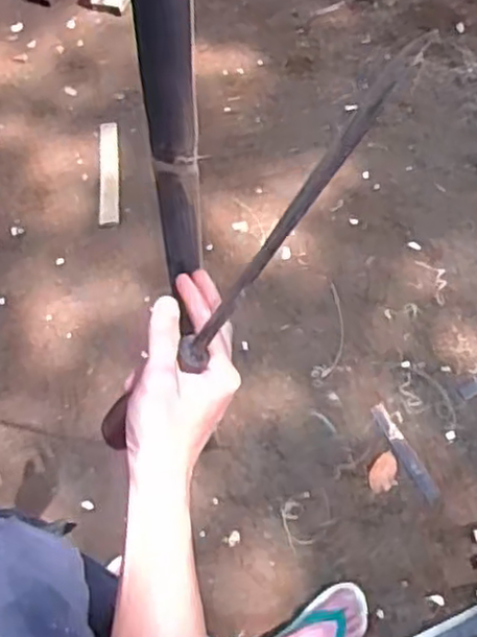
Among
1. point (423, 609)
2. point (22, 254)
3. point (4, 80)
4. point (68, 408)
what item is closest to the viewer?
point (423, 609)

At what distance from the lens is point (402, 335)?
1623mm

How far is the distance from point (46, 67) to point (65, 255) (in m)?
0.641

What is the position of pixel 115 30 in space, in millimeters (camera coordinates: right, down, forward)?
(-365, -849, 2094)

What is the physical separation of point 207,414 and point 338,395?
3.633 feet

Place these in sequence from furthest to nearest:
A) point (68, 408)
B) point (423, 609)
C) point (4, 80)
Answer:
point (4, 80)
point (68, 408)
point (423, 609)

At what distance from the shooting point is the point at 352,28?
210.8cm

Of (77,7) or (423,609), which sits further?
(77,7)

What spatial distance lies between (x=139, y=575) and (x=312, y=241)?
136.4 cm

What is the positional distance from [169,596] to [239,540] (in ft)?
3.386

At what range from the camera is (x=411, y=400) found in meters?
1.566

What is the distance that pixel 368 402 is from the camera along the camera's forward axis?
157.2cm

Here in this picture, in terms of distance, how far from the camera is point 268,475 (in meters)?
1.482

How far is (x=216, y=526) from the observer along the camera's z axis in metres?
1.466

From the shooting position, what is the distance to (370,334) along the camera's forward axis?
1633 millimetres

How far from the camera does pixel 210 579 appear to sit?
143.2cm

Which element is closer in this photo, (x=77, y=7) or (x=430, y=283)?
(x=430, y=283)

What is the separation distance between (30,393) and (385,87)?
4.064 feet

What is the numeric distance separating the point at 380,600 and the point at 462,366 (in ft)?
1.697

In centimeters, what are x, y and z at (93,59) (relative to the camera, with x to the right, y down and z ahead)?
(-41.9, -74.7, 205.0)

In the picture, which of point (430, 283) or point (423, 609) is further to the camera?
point (430, 283)

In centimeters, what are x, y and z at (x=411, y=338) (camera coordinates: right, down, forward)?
(38.6, 4.5, 162.1)

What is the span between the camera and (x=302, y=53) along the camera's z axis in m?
2.044
